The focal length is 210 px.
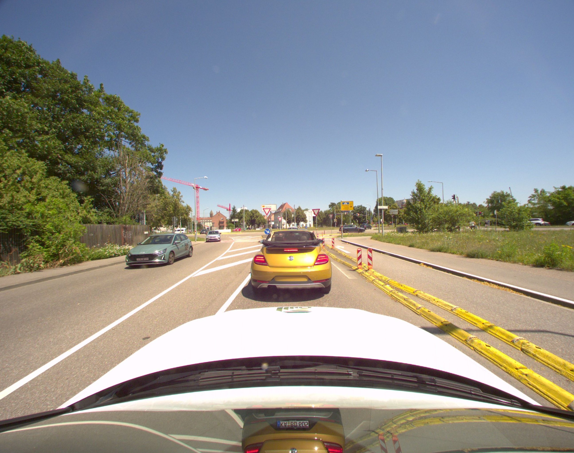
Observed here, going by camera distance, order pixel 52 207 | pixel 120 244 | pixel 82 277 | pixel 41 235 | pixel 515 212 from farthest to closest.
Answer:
pixel 515 212 → pixel 120 244 → pixel 52 207 → pixel 41 235 → pixel 82 277

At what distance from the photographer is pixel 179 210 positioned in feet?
121

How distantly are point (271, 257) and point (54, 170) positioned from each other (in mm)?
18928

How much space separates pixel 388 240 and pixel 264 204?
14.5 metres

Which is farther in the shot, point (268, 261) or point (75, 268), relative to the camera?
point (75, 268)

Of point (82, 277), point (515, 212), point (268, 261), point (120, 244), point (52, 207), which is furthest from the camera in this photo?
point (515, 212)

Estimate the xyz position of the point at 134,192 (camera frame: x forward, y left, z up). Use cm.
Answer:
(1720, 1251, 261)

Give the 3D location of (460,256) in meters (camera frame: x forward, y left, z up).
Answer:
(8.77, -6.91, -1.28)

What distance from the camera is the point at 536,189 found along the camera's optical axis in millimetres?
47413

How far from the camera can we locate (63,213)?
1211cm

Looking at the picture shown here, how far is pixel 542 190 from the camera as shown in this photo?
152 feet

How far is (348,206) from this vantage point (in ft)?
84.1

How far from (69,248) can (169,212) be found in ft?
99.0

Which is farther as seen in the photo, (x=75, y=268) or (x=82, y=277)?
(x=75, y=268)

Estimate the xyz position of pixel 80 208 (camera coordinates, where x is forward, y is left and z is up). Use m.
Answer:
(12.70, 12.45, 0.96)

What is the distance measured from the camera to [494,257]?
25.9 ft

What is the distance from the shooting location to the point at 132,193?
57.5 ft

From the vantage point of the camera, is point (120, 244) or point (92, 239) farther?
point (120, 244)

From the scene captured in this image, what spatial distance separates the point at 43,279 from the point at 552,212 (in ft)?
264

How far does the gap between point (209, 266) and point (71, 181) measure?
15.3 metres

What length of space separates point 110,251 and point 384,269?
14.8 metres

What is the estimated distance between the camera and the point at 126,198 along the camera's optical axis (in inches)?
686

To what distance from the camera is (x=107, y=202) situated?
58.8 ft
